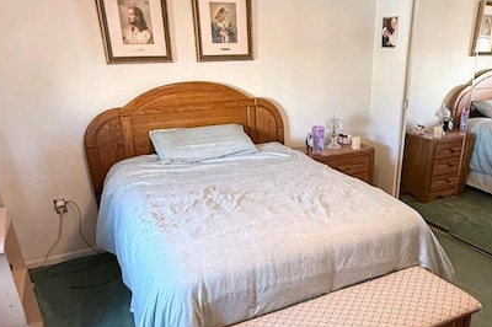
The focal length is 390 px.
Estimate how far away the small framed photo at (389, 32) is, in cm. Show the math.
Endpoints: (390, 16), (389, 48)
Physical size ≈ 28.1 cm
Size in the image = √((390 − 389)² + (48 − 16)²) = 32 px
Distance from the camera = focal length × physical size / size in the image = 390 × 28.1 / 32 = 342.5 cm
